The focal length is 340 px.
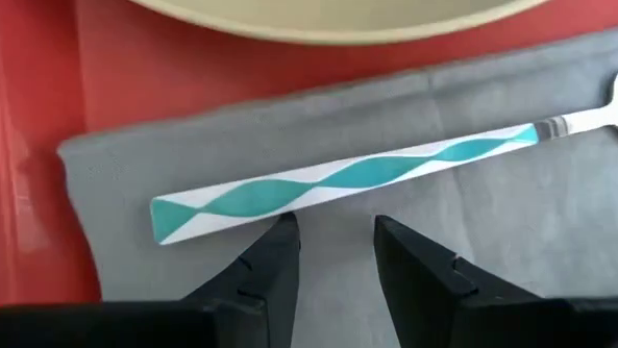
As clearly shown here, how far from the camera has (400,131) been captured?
11.3 cm

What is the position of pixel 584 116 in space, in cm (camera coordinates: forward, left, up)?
(11.0, -9.1, 1.9)

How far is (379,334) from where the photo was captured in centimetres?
11.2

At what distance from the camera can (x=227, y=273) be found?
0.225 ft

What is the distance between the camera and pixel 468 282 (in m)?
0.063

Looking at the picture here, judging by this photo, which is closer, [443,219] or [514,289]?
[514,289]

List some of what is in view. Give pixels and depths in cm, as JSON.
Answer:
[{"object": "napkin", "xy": [491, 253], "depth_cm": 11.2}, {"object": "teal-and-white swirled handle", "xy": [334, 184], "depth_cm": 10.8}]

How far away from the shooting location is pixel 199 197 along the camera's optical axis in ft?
0.349

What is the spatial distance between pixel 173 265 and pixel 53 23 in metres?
0.093

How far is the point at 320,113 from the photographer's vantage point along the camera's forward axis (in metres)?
0.112

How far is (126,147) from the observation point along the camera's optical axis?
112mm

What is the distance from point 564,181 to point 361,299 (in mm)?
79

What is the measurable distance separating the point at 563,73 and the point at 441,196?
5.9 centimetres

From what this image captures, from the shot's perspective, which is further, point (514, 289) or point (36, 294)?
point (36, 294)

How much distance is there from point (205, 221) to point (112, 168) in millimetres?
37

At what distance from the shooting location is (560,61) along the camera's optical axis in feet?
0.372

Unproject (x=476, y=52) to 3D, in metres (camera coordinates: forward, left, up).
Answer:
(0.116, -0.058, 0.042)
